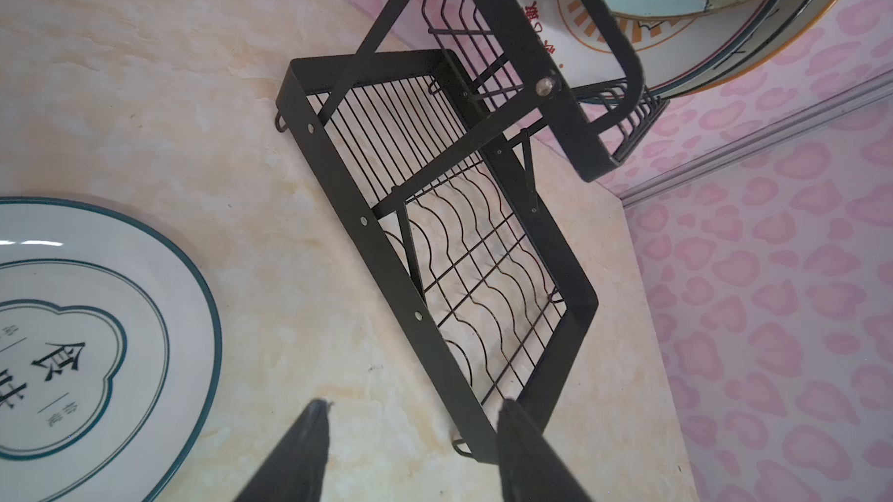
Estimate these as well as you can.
(1) Robot hand: nearer to the white plate at x=86, y=347 or to the dish rack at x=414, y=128? Reply in plain English.
Solution: The white plate is the nearer one.
